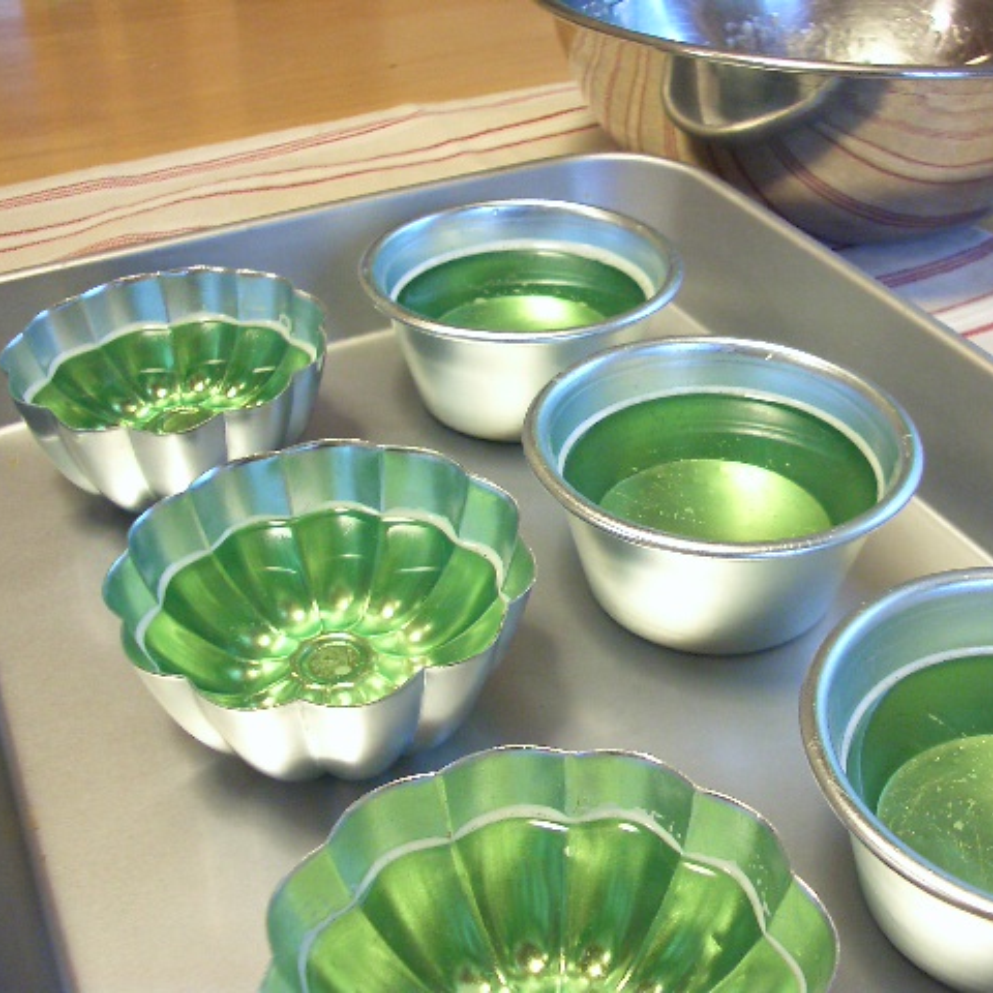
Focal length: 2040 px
Planning a pinch grasp: is the metal custard cup near [718, 569] narrower than the 5 in finger gap?
Yep.
How wide does the fluted aluminum mold near [323, 603] measure? Tell me briefly.
It measures about 3.4 in.
Distance of the fluted aluminum mold near [323, 603] from the lens? Tell me briefly.
Roughly 17.3 in.
What's the camera's distance to the metal custard cup near [718, 569]? Tell me briefly.
16.2 in or so.
